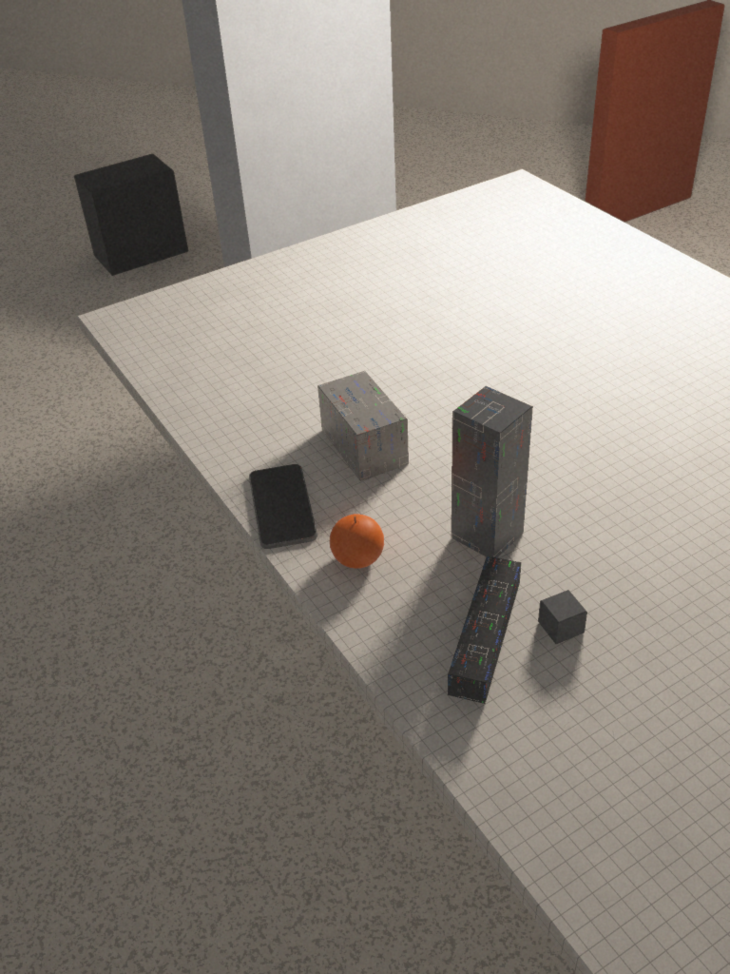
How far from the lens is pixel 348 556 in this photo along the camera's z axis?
47.57 inches

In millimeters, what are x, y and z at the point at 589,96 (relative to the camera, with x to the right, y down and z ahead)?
(862, -1497, 3798)

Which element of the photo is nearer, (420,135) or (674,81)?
(674,81)

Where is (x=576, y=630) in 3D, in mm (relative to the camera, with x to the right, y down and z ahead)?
(242, 164, 1135)

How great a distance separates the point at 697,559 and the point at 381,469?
431 mm

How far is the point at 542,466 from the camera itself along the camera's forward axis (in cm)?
137.4

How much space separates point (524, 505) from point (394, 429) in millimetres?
213

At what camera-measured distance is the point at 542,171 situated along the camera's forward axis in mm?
3562

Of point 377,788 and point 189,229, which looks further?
point 189,229

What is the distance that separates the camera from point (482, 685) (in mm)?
1059

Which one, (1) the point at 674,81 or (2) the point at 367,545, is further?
(1) the point at 674,81

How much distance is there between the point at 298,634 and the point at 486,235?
86.3 centimetres

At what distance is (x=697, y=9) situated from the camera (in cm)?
290.9

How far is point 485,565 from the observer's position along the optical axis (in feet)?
3.886

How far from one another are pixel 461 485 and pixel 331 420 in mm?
273

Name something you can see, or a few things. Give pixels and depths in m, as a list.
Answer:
- block (562, 616): 1.117 m

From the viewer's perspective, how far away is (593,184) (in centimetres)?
310.6

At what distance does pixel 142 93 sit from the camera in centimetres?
437.4
